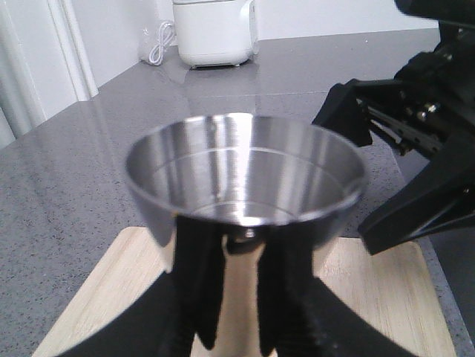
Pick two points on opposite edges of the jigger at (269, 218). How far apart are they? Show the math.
Physical size ≈ 5.1 cm
Edges: (164, 260), (366, 180)
Size in pixels = √((366 − 164)² + (260 − 180)²) = 217 px
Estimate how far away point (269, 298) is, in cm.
7.4
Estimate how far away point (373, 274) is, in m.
0.29
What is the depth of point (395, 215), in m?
0.20
